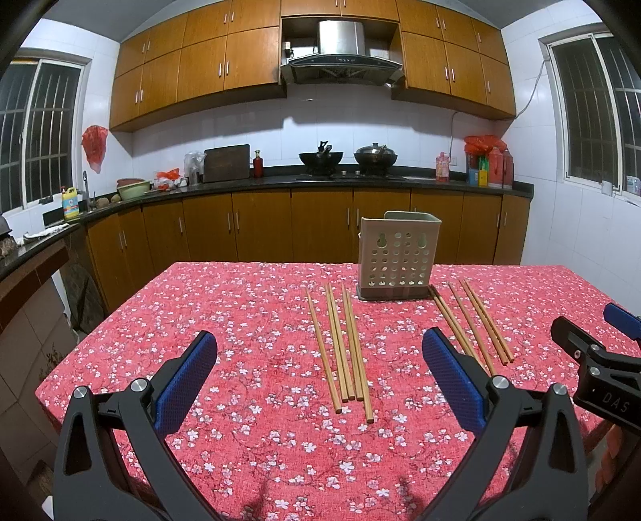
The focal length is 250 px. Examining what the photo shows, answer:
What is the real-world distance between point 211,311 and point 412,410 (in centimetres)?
34.0

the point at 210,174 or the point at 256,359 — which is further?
the point at 210,174

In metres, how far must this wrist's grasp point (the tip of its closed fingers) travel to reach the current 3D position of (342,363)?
0.174

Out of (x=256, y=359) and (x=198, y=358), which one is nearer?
(x=198, y=358)

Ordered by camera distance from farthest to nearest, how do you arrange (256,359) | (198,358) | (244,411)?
(256,359) > (244,411) > (198,358)

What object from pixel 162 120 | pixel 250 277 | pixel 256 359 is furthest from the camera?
pixel 162 120

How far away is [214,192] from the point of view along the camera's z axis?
1459 mm

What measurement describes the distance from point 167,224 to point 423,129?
2226mm

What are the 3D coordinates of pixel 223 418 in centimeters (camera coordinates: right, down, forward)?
(-9.8, 16.1, 20.0)

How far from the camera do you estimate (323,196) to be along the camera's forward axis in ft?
4.875

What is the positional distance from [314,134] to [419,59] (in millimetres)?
1093

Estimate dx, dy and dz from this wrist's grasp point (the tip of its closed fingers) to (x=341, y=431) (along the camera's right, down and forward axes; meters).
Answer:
(0.021, 0.127, 0.063)

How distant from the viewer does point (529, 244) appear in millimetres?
1536

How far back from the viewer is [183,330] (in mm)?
331

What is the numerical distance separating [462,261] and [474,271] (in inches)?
52.65

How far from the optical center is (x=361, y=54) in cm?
135.2

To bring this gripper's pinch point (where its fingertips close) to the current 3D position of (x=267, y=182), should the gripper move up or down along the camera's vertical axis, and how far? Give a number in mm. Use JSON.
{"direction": "up", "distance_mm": 535}

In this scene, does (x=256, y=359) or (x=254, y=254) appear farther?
(x=254, y=254)

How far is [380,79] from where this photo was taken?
1.559 m

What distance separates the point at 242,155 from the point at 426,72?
5.386 feet

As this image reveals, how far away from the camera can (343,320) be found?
371 mm

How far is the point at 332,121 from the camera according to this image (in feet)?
5.993

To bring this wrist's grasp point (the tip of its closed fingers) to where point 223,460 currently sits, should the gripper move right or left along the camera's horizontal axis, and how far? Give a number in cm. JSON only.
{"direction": "left", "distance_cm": 8.6}

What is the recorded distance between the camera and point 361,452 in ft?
0.559

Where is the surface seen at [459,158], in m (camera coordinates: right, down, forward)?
(1.311, -0.958, 1.909)

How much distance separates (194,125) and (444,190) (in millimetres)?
2141

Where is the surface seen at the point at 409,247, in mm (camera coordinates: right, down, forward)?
(147, -21, 387)
